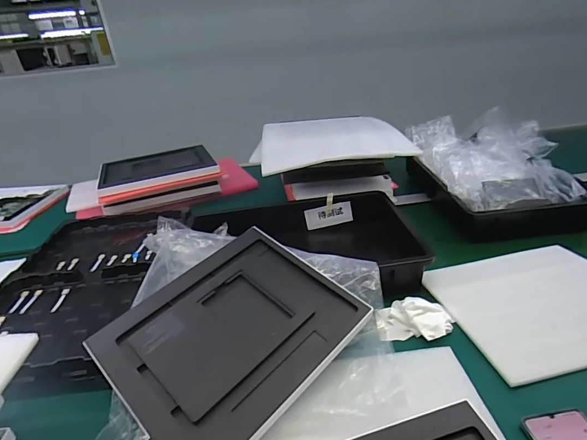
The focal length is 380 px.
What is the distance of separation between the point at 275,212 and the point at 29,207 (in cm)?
73.9

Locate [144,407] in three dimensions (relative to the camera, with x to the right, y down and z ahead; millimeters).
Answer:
(-170, 215, 439)

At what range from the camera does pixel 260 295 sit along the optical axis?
1.824ft

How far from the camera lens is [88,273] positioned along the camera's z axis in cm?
74.0

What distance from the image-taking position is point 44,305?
668mm

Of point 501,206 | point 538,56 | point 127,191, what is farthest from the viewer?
point 538,56

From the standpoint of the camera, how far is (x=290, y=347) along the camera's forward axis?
1.633 feet

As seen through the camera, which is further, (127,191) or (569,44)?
(569,44)

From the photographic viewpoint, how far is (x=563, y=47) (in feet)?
4.510

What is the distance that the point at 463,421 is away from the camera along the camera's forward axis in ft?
1.370

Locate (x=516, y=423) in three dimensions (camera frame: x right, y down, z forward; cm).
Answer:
(25.1, 22.9, 42.7)

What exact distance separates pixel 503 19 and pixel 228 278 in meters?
1.865

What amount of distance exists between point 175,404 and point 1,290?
456mm

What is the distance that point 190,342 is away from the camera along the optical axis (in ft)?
1.635

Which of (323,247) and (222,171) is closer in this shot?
(323,247)

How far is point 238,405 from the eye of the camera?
1.456ft

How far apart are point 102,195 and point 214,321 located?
572mm

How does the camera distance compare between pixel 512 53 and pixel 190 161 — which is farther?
pixel 512 53

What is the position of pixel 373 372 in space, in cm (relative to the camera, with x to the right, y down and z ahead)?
(9.9, 18.8, 47.0)

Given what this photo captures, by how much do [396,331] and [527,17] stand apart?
1.621 m

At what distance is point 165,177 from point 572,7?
1459 millimetres

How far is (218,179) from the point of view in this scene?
103.8 centimetres

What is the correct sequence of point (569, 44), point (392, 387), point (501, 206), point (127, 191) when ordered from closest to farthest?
point (392, 387), point (501, 206), point (127, 191), point (569, 44)
